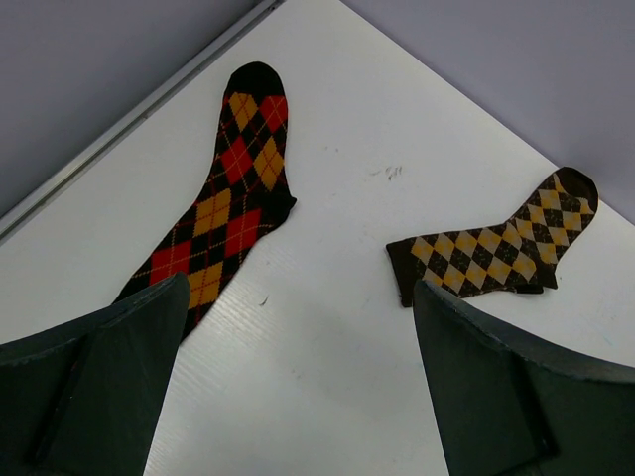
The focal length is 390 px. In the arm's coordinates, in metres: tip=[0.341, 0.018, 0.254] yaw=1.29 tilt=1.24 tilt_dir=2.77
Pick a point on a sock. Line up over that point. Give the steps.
Sock: at (514, 255)
Going straight down, the gripper lands at: (245, 341)
Offset right in the picture ≈ 0.300 m
Offset up in the picture ≈ 0.105 m
Picture right, in the arm's axes = (cos(yaw), sin(yaw)) = (cos(1.29), sin(1.29)) = (0.277, 0.961)
Picture up, in the arm's axes = (-sin(yaw), cos(yaw)) = (-0.961, 0.277)
Move = offset right × picture right + offset up × picture up = 0.300 × (0.277, 0.961) + 0.105 × (-0.961, 0.277) = (-0.018, 0.317) m
Goal = tip + move = (0.341, 0.018) + (-0.018, 0.317) = (0.323, 0.335) m
Length of the move = √((-0.018)² + 0.317²) = 0.318 m
Lined up before moving (within 0.02 m)? 0.318 ≥ 0.02, so no
